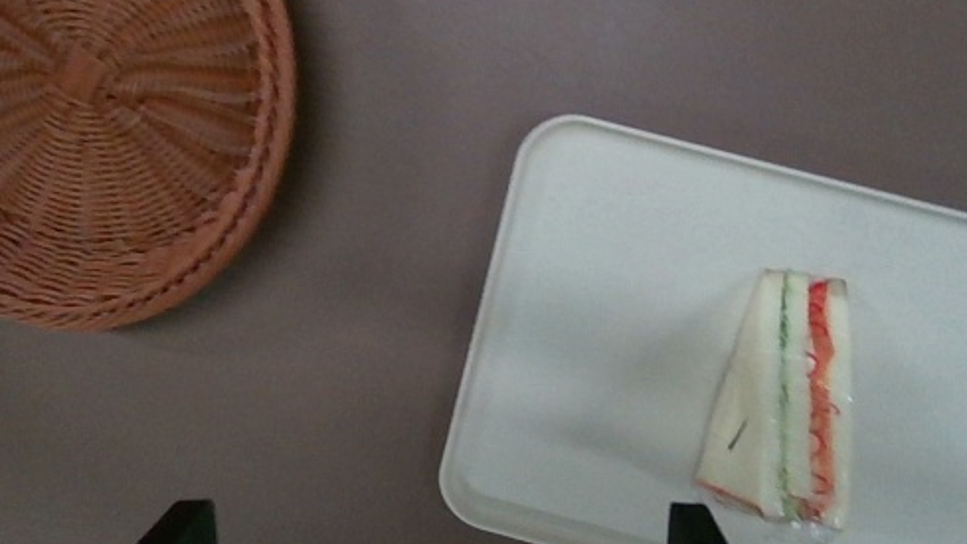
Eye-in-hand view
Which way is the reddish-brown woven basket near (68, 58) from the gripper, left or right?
Left.
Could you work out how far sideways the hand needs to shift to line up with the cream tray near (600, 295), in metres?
Right 0.071 metres.
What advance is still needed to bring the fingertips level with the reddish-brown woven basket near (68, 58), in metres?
0.323 metres.
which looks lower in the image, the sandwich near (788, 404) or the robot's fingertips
The robot's fingertips.
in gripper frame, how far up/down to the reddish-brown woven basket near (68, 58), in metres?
Up 0.126 metres.
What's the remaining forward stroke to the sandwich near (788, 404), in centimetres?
26.9 centimetres.
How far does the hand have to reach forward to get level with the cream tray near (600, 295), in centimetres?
30.0 centimetres.
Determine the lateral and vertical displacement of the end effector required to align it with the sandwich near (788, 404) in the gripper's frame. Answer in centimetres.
Right 17.7 centimetres / down 7.4 centimetres.
